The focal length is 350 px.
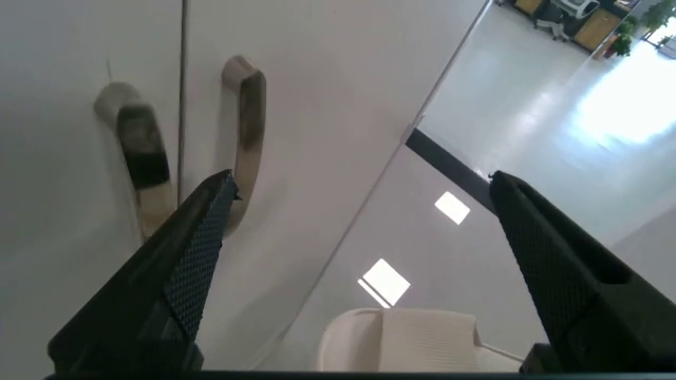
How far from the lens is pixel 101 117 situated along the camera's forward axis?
0.094 metres

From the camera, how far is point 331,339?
262 mm

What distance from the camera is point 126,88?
95 mm

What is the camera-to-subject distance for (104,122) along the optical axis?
3.80 inches

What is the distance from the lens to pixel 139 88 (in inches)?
3.90

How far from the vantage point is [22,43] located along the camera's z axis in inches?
2.81

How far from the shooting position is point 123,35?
0.086 meters

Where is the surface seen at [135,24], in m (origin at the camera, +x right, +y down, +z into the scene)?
(-0.051, -0.043, 0.087)

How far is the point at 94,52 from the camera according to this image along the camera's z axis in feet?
0.273

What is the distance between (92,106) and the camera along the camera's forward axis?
9.1 centimetres
